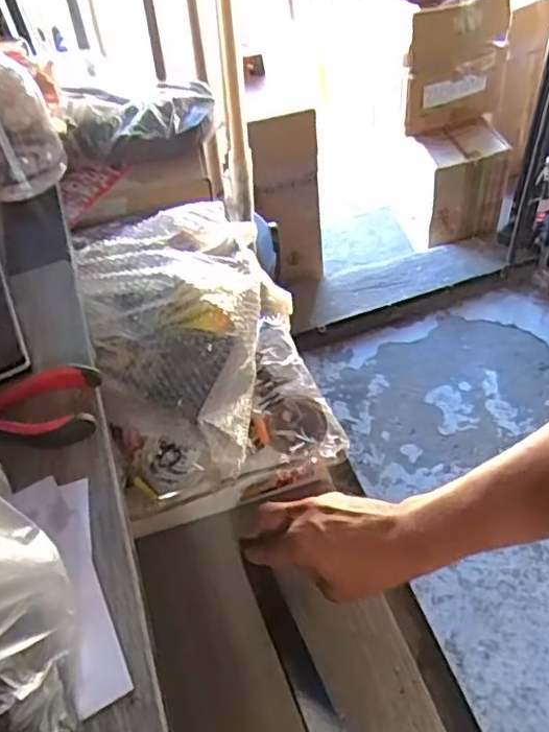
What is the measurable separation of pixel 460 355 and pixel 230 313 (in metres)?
1.31

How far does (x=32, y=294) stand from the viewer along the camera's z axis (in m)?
0.47

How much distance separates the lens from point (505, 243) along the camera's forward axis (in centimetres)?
201.0

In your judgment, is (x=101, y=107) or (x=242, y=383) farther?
(x=101, y=107)

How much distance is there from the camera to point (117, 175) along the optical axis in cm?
76.5

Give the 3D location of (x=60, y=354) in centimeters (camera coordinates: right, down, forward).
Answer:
(-14.7, -0.9, 43.8)

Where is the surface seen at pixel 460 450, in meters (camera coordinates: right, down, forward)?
(0.458, 0.205, 1.558)

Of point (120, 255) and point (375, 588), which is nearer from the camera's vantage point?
point (375, 588)

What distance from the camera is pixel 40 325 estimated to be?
1.493ft

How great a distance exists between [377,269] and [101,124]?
132.8cm

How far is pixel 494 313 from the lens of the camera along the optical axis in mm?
1812

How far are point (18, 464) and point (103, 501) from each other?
0.06 metres

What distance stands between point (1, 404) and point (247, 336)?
231 millimetres

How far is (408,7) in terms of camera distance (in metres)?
1.61

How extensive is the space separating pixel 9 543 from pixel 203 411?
11.20 inches

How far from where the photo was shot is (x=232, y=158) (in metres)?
1.05

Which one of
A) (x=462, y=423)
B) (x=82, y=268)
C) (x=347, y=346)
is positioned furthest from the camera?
(x=347, y=346)

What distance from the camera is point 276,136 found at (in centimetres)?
152.4

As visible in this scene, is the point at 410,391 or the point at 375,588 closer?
the point at 375,588

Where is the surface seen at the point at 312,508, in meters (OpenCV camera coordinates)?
(0.032, 0.119, 0.540)

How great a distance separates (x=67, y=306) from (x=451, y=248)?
1701mm

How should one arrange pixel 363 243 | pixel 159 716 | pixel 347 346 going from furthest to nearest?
1. pixel 363 243
2. pixel 347 346
3. pixel 159 716

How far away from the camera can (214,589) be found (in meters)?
0.64
